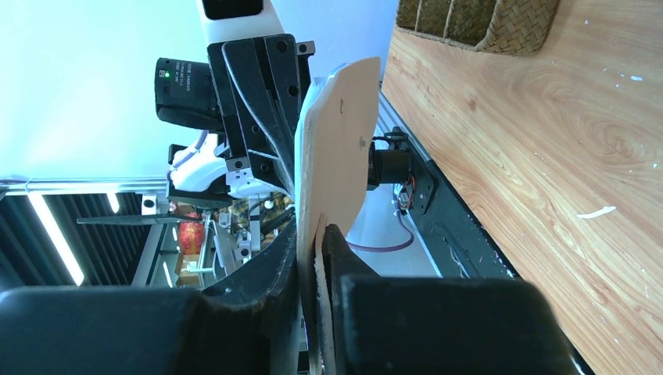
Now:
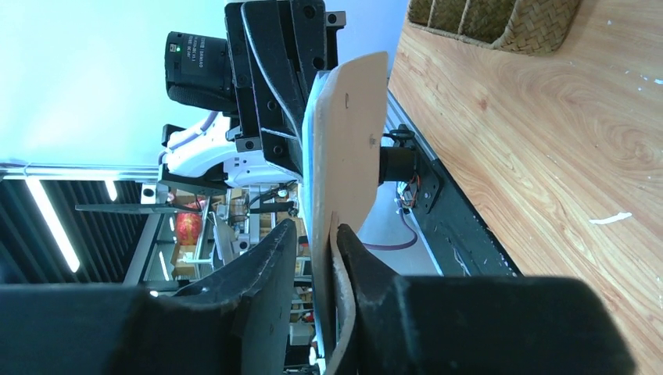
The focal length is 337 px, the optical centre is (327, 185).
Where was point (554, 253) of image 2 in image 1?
[545, 249]
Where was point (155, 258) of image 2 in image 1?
[159, 269]
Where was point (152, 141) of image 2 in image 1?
[151, 154]
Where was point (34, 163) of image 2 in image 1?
[36, 179]
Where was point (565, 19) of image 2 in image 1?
[545, 19]
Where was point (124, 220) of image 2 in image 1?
[127, 232]
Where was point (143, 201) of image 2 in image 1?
[144, 212]
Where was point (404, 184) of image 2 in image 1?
[400, 186]
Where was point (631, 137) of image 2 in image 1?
[611, 133]
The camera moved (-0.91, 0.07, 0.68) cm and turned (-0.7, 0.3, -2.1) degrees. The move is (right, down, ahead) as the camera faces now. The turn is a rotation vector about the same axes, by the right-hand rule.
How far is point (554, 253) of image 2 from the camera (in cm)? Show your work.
In image 1: (545, 249)
Lens distortion: small
Corrected for the turn = (545, 249) rotated by (0.7, -0.3, 2.1) degrees = (540, 252)
Shift in x = 540 - 554 = -14 px
Pixels from centre = 540 - 327 = 213 px
Depth = (focal length · move right - pixels from centre · move ahead) / shift = (337 · (-0.91) - 213 · 0.68) / (-14) = (-306.67 - 144.84) / (-14) = -451.51 / (-14) = 32.3 cm
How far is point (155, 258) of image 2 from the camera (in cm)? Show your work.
In image 1: (159, 269)
Lens distortion: small
Corrected for the turn = (159, 269) rotated by (0.7, -0.3, 2.1) degrees = (154, 259)
Shift in x = 154 - 155 = -1 px, too small to triangulate
Depth by eye ≈ 415.8 cm
